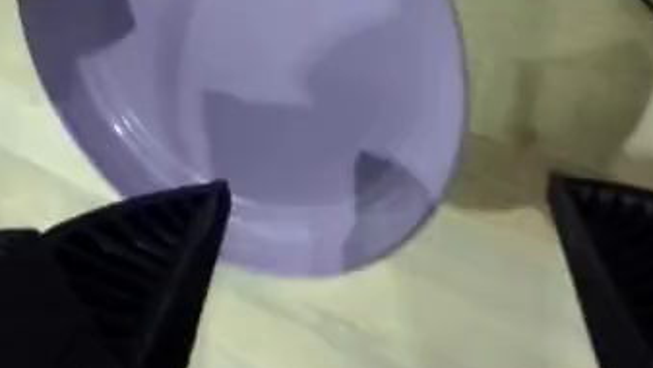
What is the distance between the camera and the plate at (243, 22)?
Around 253mm.
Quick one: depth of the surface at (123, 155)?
Estimated at 299mm.
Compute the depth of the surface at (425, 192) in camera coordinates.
About 224mm from the camera.
